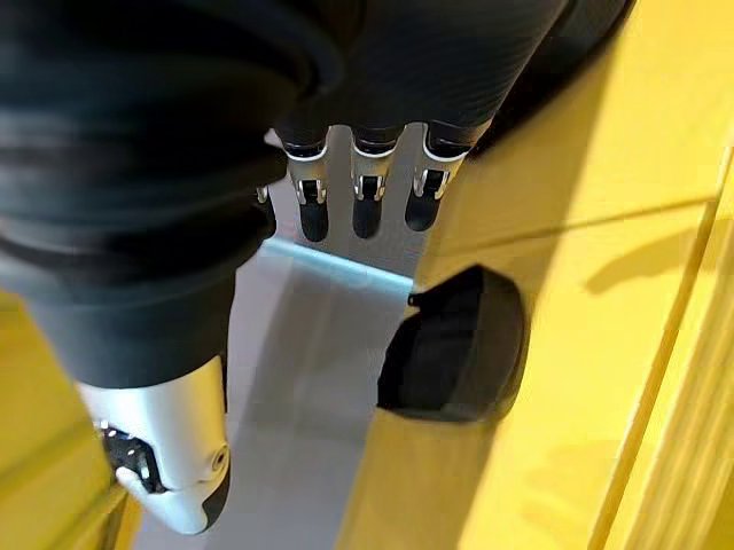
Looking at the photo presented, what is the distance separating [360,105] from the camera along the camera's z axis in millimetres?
90

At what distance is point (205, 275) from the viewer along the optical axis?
0.204 ft

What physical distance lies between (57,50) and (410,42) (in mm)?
59

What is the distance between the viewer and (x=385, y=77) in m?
0.08

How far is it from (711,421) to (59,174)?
21.0 centimetres

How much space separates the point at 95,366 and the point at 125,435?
0.03 m

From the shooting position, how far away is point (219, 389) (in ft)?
0.30

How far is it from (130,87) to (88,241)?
0.076 ft

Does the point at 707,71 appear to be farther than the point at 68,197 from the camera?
Yes

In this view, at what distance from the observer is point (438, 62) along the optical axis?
0.251 ft

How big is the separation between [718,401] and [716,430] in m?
0.01

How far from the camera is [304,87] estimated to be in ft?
0.20

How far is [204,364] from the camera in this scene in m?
0.08

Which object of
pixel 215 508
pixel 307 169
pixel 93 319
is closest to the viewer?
pixel 93 319

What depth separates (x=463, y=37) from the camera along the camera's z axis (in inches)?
2.79

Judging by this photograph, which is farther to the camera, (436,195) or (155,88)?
(436,195)

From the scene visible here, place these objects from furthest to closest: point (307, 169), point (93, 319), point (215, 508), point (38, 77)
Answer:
point (307, 169) > point (215, 508) > point (93, 319) > point (38, 77)

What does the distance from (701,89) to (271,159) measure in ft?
0.73

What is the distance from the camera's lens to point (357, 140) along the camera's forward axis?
0.15m

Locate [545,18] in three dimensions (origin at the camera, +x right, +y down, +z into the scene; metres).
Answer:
(0.037, -0.052, 0.069)

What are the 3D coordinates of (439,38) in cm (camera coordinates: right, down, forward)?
(1.8, -5.0, 7.1)

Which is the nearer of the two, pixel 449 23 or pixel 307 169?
pixel 449 23

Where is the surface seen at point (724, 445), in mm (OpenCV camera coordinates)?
(144, 59, 137)
